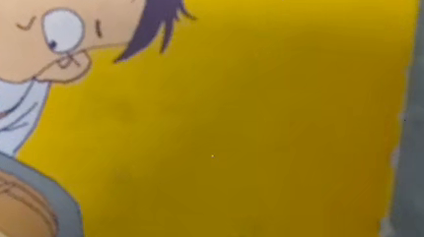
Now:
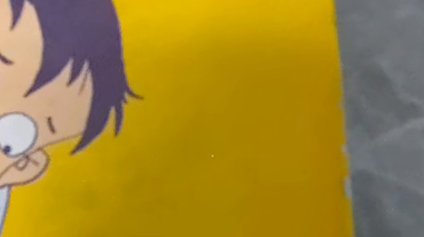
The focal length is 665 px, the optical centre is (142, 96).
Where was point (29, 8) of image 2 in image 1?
moved
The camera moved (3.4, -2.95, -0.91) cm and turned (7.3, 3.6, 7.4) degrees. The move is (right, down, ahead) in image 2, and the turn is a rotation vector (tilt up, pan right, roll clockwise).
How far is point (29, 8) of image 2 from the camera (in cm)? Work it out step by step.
In image 1: it moved, so can't triangulate
Depth by eye ≈ 10.2 cm
